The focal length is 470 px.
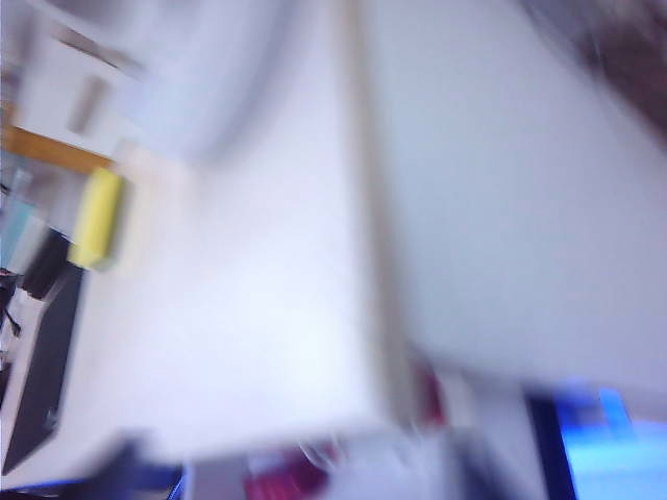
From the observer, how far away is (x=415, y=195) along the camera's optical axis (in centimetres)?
20.6

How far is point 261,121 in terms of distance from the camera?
0.289m

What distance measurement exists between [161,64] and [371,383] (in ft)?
0.842

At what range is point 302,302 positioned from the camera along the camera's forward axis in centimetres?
20.9

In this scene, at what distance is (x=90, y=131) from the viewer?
0.626 metres

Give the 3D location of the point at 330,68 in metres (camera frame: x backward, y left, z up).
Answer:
(-0.234, 0.004, 0.089)

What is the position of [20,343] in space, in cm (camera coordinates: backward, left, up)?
(-107.1, 71.9, -21.4)

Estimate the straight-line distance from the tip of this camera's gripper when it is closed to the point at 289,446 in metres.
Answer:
0.118

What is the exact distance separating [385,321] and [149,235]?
0.326 meters

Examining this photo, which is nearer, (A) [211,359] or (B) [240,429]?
(B) [240,429]

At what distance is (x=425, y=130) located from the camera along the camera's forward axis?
8.24 inches

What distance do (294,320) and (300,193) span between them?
0.063m

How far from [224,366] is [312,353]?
8.2 cm

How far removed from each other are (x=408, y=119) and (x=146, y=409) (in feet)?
0.880

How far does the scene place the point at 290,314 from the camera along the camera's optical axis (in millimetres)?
215

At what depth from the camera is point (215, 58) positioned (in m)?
0.268

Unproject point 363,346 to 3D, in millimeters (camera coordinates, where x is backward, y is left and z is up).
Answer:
(-172, -9, -36)

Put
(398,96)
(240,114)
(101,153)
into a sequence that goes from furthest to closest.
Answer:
(101,153)
(240,114)
(398,96)

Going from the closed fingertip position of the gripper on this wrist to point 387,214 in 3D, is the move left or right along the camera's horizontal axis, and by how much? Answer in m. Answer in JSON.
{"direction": "right", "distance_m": 0.029}

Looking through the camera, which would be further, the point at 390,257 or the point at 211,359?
the point at 211,359

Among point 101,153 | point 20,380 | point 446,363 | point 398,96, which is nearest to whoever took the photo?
point 446,363

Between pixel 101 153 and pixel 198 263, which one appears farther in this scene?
pixel 101 153

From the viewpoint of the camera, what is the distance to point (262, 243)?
25.3 centimetres

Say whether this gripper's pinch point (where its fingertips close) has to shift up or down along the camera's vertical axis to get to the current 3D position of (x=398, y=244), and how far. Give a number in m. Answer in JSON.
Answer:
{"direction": "up", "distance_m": 0.039}

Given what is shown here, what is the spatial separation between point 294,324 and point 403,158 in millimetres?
88

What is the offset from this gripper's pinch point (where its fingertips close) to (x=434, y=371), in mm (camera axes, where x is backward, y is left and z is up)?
(-81, -44, -9)

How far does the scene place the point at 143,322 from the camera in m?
0.388
